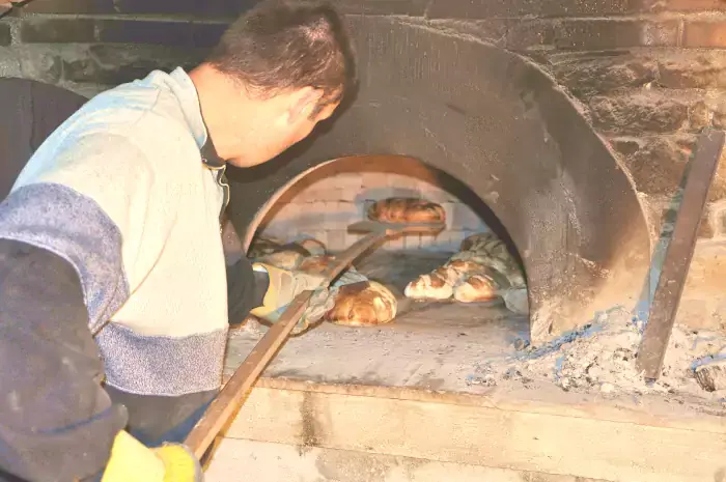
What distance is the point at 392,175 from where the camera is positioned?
3.72 meters

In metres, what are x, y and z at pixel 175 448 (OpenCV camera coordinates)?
(-0.34, 0.37, 1.31)

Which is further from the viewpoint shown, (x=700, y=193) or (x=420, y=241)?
(x=420, y=241)

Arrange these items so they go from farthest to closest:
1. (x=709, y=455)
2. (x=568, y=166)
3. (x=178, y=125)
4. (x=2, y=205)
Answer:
(x=568, y=166) → (x=709, y=455) → (x=178, y=125) → (x=2, y=205)

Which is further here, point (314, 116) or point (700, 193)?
point (700, 193)

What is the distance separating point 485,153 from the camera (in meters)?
2.36

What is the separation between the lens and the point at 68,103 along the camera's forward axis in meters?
2.00

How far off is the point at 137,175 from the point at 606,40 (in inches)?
62.2

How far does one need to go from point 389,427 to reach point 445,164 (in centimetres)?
87

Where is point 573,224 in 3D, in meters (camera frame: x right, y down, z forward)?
(0.67, -0.05, 2.31)

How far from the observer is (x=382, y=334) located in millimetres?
2629

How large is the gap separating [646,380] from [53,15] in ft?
7.53

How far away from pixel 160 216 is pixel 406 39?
1.37 metres

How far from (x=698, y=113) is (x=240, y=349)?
5.38ft

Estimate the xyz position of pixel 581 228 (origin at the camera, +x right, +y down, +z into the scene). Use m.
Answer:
(0.69, -0.04, 2.31)

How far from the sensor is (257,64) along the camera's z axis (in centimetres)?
134

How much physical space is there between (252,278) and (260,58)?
0.83 m

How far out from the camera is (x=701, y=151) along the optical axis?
209cm

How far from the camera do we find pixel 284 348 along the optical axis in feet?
8.11

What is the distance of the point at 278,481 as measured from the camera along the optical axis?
236 centimetres

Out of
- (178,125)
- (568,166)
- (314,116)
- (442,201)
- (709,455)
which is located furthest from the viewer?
(442,201)

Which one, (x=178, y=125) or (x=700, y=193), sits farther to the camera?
(x=700, y=193)

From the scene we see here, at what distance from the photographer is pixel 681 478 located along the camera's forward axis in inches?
77.0
